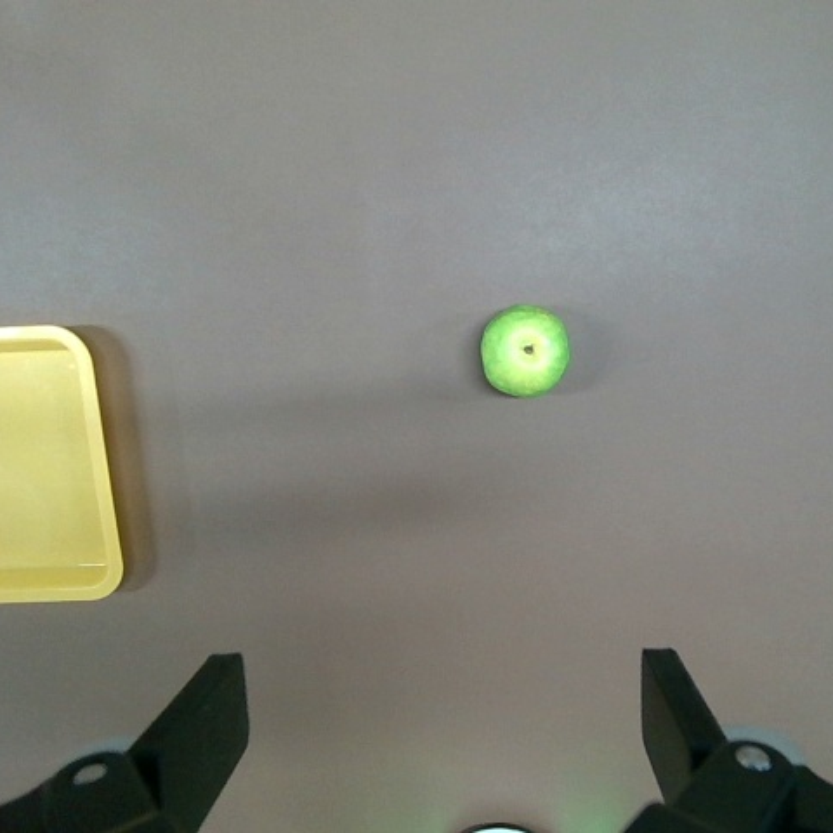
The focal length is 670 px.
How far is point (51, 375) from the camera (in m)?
0.628
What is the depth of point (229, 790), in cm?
71.9
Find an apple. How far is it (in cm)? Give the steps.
Position in the image: (524, 342)
Edge pixels: (524, 304), (524, 396)
Size in pixels = 396 - 304 = 92 px
Actual size ≈ 7.6 cm
Distance from the camera = focal length × actual size / size in pixels = 670 × 7.6 / 92 = 55.3 cm
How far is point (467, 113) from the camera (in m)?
0.574
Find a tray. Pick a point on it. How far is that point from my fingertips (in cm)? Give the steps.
Where the fingertips would meet: at (444, 663), depth ≈ 16.4 cm
Tray: at (23, 524), depth ≈ 66.0 cm
Forward = object depth - fingertip depth = 66.0 - 16.4 = 49.6 cm
Right of the fingertips ≈ -45.0 cm
Down from the fingertips ≈ 4.5 cm
Total distance = √(forward² + right² + down²) = √(49.6² + (-45.0)² + 4.5²) = 67.1 cm
